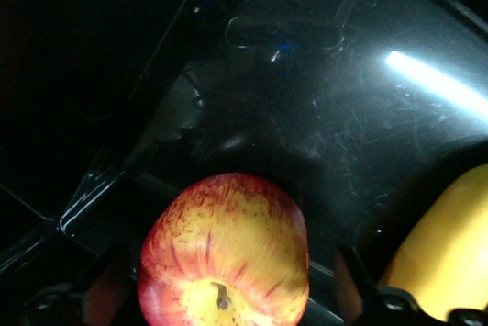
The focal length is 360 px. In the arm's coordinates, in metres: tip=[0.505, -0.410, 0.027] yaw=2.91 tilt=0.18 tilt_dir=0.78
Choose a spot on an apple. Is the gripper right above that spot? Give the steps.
Apple: pixel (224, 262)
Spot straight below the gripper: (231, 267)
Offset right in the picture ≈ 0.004 m
Offset up in the picture ≈ 0.027 m
Picture right, in the arm's axes = (cos(yaw), sin(yaw)) = (cos(2.91), sin(2.91)) = (-0.973, 0.230)
Picture up, in the arm's axes = (-sin(yaw), cos(yaw)) = (-0.230, -0.973)
Move = offset right × picture right + offset up × picture up = 0.004 × (-0.973, 0.230) + 0.027 × (-0.230, -0.973) = (-0.010, -0.025) m
Target = tip + move = (0.505, -0.410) + (-0.010, -0.025) = (0.495, -0.435) m
Length of the move = √((-0.010)² + (-0.025)²) = 0.027 m
Lined up (within 0.02 m)? 0.027 ≥ 0.02, so no
